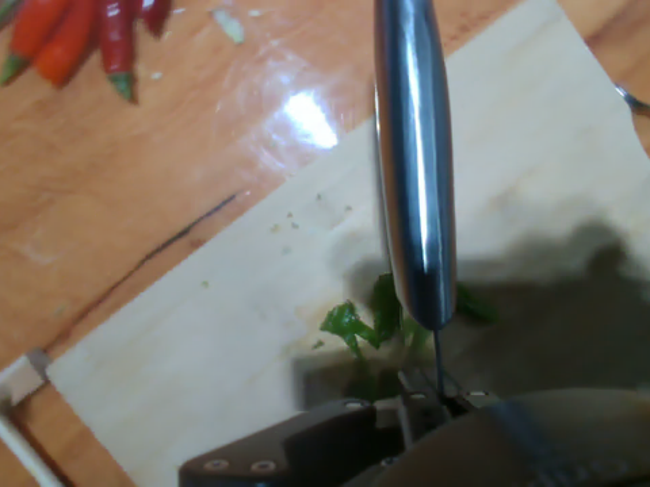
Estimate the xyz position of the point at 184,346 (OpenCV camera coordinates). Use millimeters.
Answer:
(-76, 56, 332)

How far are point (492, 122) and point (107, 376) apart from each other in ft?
0.81

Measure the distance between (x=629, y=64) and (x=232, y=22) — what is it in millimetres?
216

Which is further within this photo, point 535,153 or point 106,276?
point 106,276

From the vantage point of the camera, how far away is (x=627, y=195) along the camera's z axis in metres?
0.33

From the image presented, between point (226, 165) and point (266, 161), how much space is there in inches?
0.87

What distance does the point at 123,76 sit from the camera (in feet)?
1.07

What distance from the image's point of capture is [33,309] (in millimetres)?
349

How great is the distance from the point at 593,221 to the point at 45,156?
0.989 ft

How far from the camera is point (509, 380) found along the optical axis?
333 mm

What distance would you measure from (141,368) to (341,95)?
18.6 cm

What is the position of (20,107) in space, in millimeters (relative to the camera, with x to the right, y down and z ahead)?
(-169, -76, 341)

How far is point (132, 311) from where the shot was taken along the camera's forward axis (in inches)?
13.03

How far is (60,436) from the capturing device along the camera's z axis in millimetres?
355

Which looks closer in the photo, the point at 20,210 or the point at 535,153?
the point at 535,153

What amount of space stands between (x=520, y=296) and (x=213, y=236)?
17.2 centimetres

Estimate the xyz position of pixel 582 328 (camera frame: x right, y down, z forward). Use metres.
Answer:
(0.138, 0.045, 0.330)

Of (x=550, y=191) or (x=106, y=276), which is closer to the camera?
(x=550, y=191)

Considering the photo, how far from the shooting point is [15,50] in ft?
1.06

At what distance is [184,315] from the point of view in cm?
33.1

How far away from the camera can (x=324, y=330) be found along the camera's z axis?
0.33 meters
